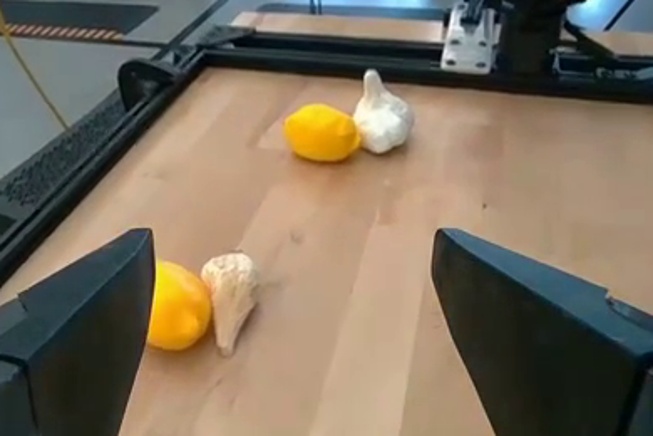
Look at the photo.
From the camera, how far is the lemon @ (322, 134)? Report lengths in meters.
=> 0.480 m
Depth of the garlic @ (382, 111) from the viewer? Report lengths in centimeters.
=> 48.8 cm
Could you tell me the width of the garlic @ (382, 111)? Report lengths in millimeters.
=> 54 mm
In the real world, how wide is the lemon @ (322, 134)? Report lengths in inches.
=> 2.6 in
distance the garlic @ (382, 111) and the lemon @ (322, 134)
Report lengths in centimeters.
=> 6.0 cm
